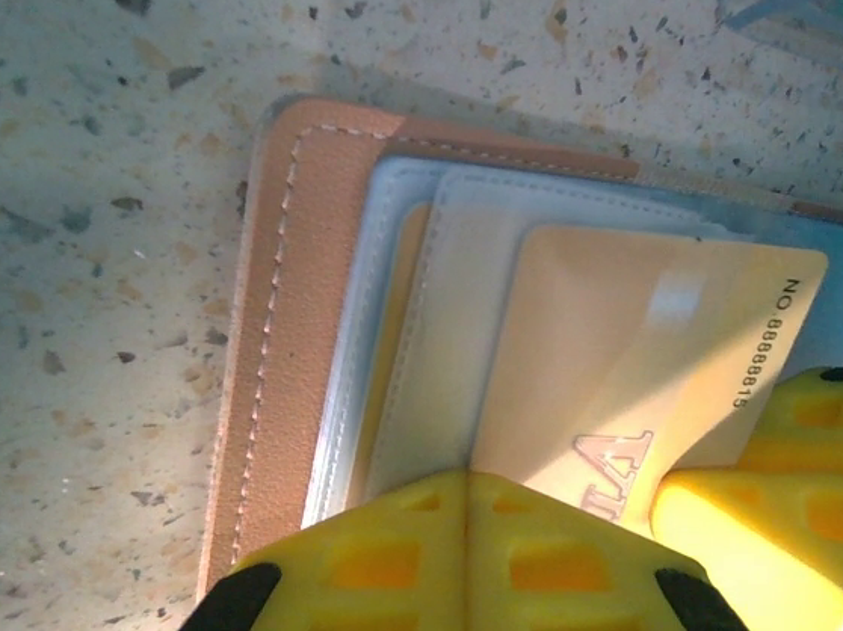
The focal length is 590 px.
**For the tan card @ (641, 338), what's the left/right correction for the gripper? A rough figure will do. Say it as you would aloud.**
Right: three centimetres

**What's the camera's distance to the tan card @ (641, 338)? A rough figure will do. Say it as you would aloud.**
Nine centimetres

